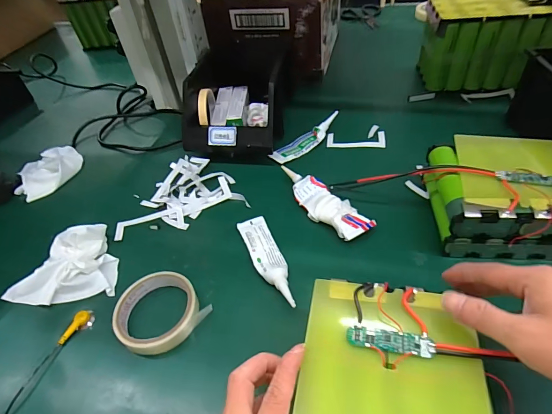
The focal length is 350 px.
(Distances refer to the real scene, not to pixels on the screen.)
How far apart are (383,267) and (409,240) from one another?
0.053 meters

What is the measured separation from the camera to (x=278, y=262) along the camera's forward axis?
432 millimetres

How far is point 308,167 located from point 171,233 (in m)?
0.243

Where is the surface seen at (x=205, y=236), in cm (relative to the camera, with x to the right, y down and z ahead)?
(-9.8, 4.1, 48.2)

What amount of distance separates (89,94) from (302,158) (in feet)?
1.995

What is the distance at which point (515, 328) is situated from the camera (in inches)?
9.21

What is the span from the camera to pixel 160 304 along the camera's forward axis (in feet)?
1.398

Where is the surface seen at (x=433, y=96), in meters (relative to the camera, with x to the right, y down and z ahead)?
(0.306, -0.216, 0.673)

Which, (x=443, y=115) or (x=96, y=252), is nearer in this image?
(x=96, y=252)

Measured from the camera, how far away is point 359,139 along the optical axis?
0.608 m

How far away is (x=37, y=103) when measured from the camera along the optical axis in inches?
34.44

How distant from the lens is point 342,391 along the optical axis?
10.29 inches

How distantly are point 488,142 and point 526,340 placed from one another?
315 mm

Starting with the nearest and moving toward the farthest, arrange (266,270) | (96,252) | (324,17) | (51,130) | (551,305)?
(551,305) → (266,270) → (96,252) → (324,17) → (51,130)

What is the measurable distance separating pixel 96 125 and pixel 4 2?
84.2 cm

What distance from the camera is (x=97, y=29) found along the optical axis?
3.393 ft

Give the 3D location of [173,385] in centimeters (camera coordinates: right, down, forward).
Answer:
(-10.3, 18.0, 34.9)

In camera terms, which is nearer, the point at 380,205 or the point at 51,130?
the point at 380,205

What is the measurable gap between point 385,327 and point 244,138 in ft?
1.216

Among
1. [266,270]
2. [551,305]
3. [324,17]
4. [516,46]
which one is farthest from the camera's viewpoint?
[324,17]

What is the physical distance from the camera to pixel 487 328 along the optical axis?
0.249 metres

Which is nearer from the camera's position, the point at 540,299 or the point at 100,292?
the point at 540,299

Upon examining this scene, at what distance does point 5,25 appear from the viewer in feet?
3.815
